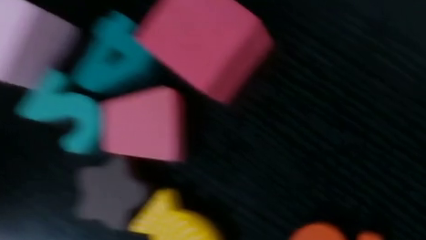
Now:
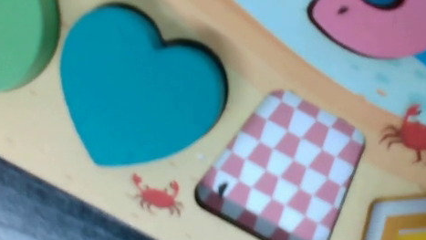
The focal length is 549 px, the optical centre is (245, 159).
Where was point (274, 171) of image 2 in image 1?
out of view
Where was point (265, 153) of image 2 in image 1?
out of view
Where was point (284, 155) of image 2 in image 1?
out of view
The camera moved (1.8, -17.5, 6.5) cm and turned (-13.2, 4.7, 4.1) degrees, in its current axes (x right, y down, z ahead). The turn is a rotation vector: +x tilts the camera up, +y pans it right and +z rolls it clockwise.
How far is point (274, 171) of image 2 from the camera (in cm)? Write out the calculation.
Match in image 1: out of view, so can't triangulate
Depth by eye ~ 11.8 cm
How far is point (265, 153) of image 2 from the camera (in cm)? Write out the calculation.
Match in image 1: out of view, so can't triangulate
Depth by eye ~ 11.7 cm
